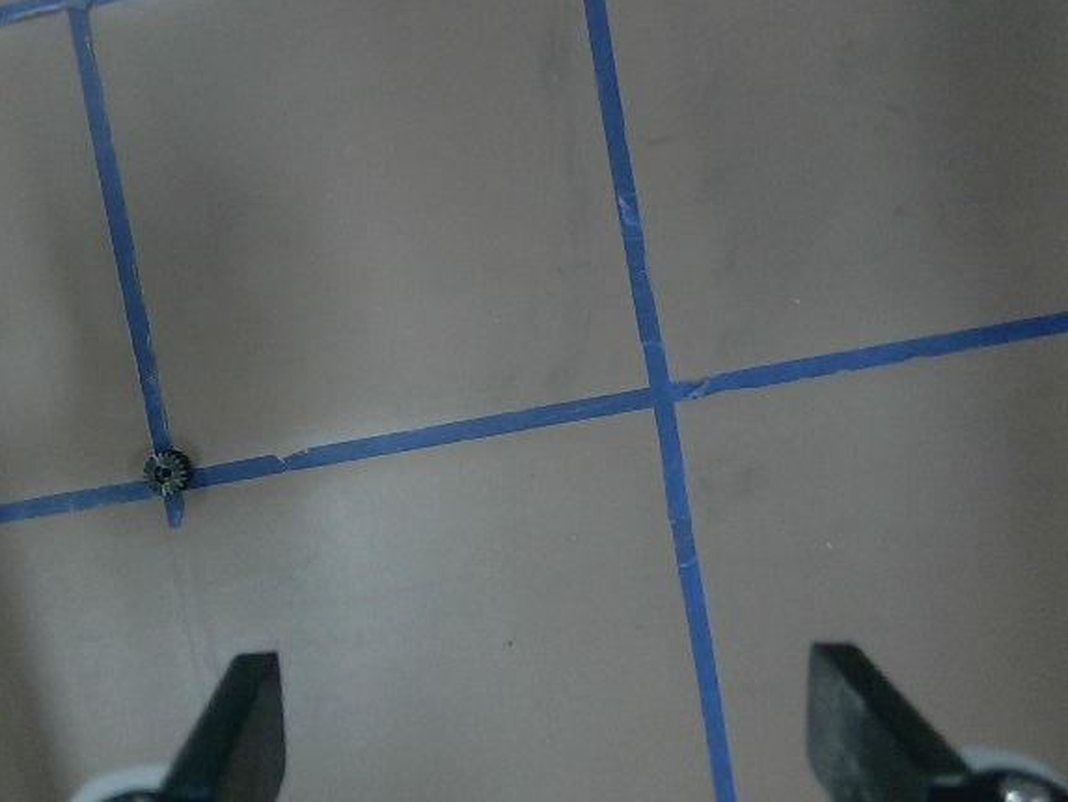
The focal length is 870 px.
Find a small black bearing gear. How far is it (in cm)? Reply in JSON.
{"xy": [166, 470], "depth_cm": 42.4}
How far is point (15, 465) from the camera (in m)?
0.432
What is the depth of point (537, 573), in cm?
42.8
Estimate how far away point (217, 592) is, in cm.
43.4
